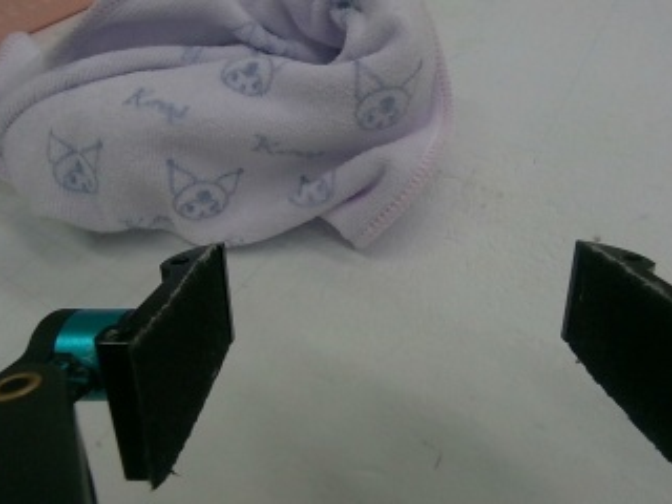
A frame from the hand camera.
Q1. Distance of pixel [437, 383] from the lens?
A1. Approximately 5.7 in

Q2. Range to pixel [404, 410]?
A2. Approximately 5.5 in

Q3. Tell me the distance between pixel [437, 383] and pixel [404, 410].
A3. Approximately 0.6 in

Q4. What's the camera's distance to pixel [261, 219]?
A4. Approximately 7.4 in

